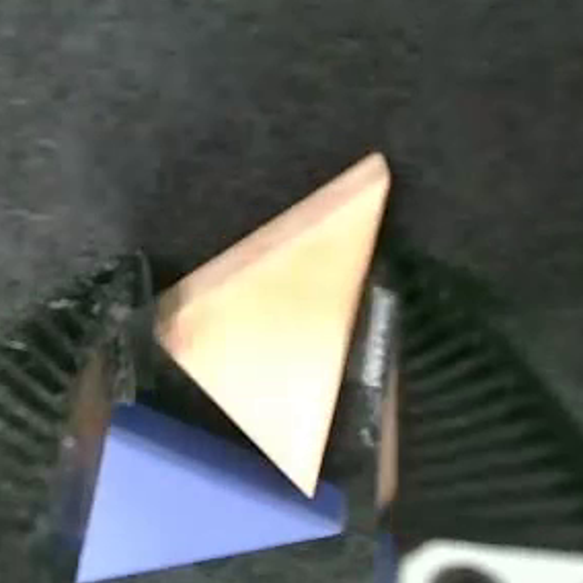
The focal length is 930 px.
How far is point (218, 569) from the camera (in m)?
0.14
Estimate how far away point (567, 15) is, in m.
0.10
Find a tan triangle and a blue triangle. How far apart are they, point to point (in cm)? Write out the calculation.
Tan triangle: pixel (278, 327), depth ≈ 11.4 cm
Blue triangle: pixel (187, 499), depth ≈ 12.7 cm
Offset across the image ≈ 2.8 cm
Depth offset = 12.7 - 11.4 = 1.3 cm
Distance = √(offset across the image² + depth offset²) = √(2.8² + 1.3²) = 3.1 cm
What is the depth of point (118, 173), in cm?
11.2
